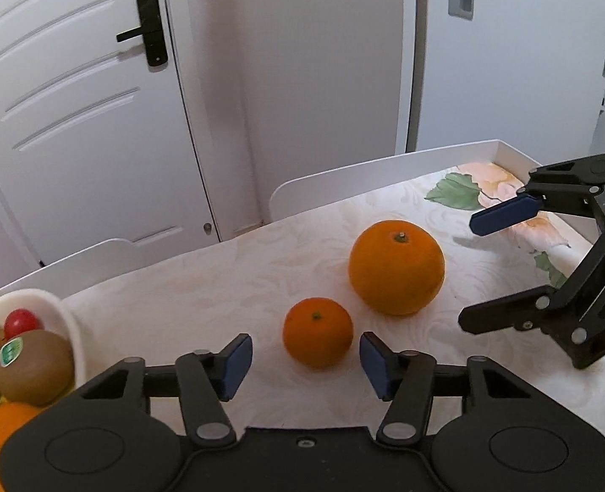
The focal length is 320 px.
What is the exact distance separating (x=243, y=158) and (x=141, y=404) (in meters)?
1.134

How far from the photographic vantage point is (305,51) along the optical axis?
0.464 m

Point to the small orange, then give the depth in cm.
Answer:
(317, 332), 14.5 cm

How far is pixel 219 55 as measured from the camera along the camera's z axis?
0.853 m

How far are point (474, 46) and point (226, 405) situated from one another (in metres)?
0.445

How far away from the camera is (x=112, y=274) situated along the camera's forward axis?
0.207 metres

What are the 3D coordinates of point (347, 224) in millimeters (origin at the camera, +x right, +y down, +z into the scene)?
(35, -17, 245)

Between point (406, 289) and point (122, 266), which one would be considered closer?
point (406, 289)

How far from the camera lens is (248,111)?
0.959m

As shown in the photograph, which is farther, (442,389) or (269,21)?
(269,21)

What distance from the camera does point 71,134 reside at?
777mm

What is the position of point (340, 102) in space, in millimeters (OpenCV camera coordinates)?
(55, -213, 430)

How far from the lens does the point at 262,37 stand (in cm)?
61.3

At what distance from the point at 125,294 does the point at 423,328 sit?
202 mm

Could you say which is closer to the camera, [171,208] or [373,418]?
[373,418]

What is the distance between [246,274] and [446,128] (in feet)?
1.044

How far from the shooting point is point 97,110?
78.0 centimetres

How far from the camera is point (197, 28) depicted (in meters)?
0.765

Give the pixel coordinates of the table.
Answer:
(184, 272)
